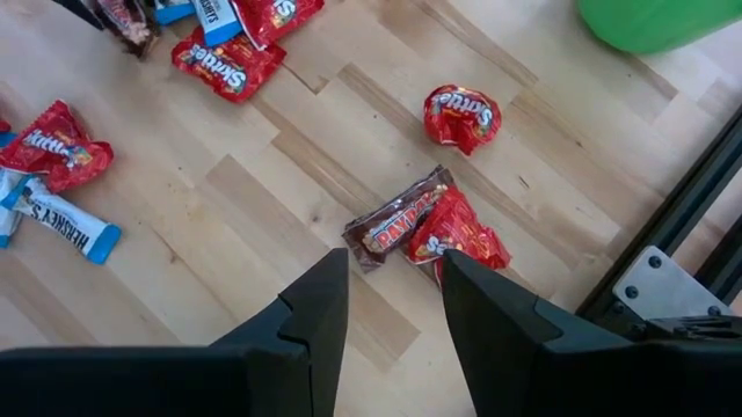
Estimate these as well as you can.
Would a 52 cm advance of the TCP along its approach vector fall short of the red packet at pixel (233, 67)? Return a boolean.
False
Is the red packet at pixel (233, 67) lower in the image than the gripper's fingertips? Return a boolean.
False
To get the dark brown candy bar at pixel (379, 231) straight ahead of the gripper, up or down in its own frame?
down
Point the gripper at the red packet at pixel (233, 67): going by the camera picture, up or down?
up
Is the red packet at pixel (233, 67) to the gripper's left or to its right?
left
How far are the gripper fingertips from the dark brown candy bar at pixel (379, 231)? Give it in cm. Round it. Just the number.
18
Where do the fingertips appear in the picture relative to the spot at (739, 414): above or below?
Above
